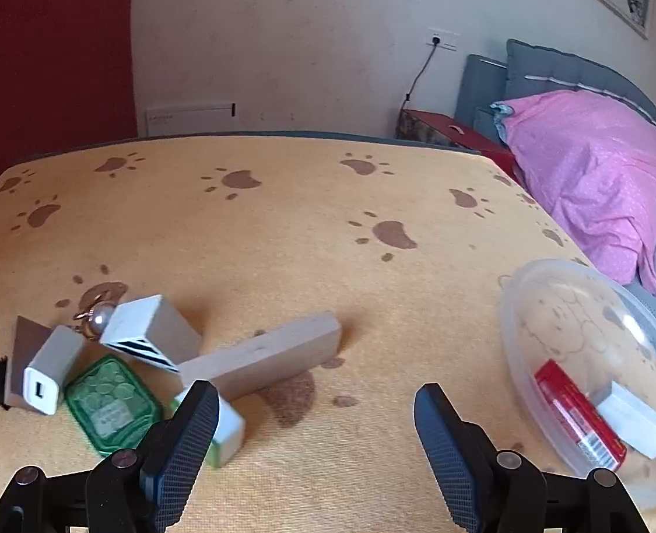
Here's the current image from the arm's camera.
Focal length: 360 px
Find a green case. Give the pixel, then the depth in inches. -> x=113, y=405, 6 inches
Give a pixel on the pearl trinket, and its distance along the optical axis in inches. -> x=101, y=318, 7 inches
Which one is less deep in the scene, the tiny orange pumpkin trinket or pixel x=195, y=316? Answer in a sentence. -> This image doesn't seem to have a tiny orange pumpkin trinket in it.
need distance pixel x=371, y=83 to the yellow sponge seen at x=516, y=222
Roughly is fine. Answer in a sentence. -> I don't see a yellow sponge.
